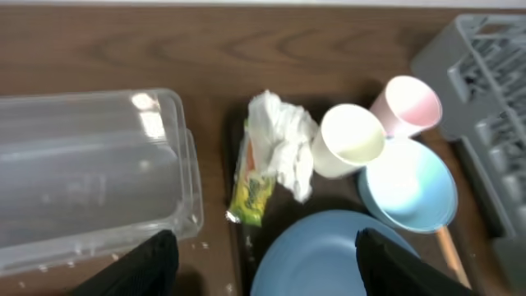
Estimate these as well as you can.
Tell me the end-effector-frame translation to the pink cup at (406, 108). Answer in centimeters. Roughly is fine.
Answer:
Using the gripper's own axes, the move from the fingertips to the pink cup at (406, 108) is 20 cm right, 4 cm down and 29 cm forward.
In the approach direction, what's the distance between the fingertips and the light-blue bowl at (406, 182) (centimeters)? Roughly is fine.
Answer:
Around 25 cm forward.
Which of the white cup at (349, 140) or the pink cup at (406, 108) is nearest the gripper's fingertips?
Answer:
Should be the white cup.
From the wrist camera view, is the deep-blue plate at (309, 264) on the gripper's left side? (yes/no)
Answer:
no
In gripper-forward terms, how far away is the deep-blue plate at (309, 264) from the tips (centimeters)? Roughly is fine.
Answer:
About 15 cm, forward only.
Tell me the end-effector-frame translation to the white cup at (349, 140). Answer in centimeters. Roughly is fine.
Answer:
Measured from the fingertips in the gripper's own frame, the white cup at (349, 140) lies 11 cm right, 7 cm down and 23 cm forward.
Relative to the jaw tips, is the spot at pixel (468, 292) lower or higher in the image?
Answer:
In the image, the spot at pixel (468, 292) appears lower than the jaw tips.
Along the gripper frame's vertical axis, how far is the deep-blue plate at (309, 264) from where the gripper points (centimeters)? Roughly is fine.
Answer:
19 cm down relative to the gripper axis.
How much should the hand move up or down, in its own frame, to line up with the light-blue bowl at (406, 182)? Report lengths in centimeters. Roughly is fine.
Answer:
The up/down move of the end effector in its own frame that lines it up with the light-blue bowl at (406, 182) is 13 cm down.
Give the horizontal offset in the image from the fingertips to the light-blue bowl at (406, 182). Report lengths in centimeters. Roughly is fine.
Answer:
20 cm right to line up with the light-blue bowl at (406, 182).
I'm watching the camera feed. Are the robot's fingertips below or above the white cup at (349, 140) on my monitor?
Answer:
In the image, the robot's fingertips are below the white cup at (349, 140).
